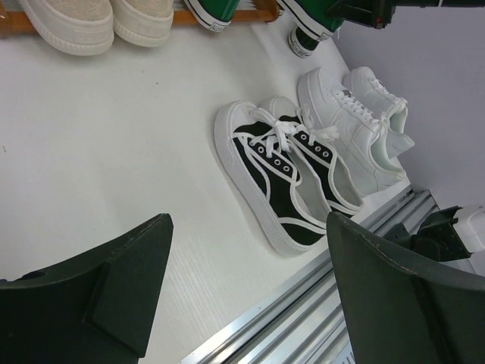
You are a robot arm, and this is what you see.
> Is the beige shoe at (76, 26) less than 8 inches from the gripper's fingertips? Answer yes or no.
No.
